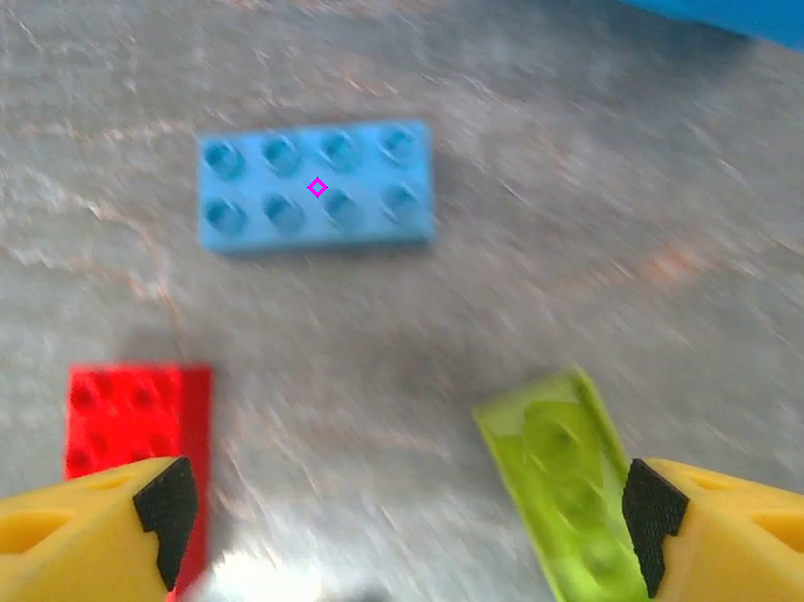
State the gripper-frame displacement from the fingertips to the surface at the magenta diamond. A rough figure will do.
Left by 25 mm / up by 41 mm / forward by 64 mm
